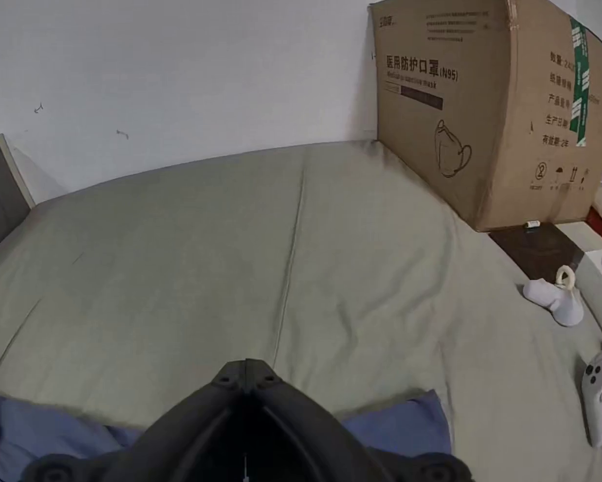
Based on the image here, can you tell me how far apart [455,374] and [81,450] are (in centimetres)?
45.9

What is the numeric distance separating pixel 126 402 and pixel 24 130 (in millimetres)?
1199

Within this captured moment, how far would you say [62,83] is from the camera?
632 millimetres

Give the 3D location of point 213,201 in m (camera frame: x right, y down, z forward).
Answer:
(-0.211, -0.097, 0.645)

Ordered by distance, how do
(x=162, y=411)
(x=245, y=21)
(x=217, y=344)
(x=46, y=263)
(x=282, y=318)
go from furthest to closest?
(x=245, y=21) → (x=46, y=263) → (x=282, y=318) → (x=217, y=344) → (x=162, y=411)

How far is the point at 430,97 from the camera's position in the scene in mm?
596

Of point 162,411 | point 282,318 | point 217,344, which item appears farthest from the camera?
point 282,318

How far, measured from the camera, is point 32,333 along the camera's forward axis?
1.019ft

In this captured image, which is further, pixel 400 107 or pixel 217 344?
pixel 400 107

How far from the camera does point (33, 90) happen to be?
0.598 meters

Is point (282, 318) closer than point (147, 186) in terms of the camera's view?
Yes

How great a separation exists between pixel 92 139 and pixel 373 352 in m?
1.119

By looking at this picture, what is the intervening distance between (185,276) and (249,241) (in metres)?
0.135

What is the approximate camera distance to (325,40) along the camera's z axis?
76.9cm

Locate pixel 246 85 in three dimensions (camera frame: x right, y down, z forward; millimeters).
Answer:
(-158, -521, 820)

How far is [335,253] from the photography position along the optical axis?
47.0 cm

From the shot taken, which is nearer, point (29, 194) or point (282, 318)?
point (282, 318)

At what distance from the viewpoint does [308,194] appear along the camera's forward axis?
25.31 inches

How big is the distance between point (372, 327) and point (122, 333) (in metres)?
0.360

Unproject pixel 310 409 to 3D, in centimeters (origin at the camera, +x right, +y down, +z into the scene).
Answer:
(0.5, 5.0, 7.3)

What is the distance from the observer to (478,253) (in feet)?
1.500

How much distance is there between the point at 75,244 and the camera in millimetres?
538

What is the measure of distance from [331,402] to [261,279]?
219mm
